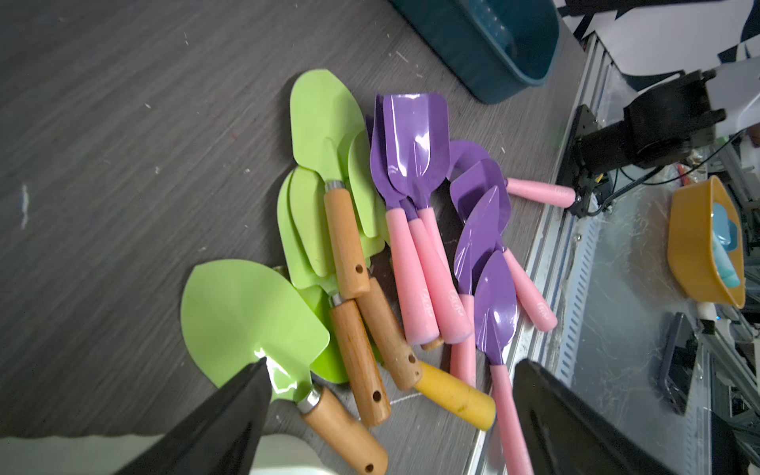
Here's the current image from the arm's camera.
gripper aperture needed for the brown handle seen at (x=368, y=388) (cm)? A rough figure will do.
2 cm or so.
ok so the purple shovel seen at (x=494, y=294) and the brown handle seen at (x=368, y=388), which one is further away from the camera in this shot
The purple shovel.
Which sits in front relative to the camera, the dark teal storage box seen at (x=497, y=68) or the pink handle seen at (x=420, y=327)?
Going with the pink handle.
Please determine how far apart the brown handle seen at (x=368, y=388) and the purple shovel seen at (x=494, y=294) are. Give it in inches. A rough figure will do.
Best guess: 7 in.
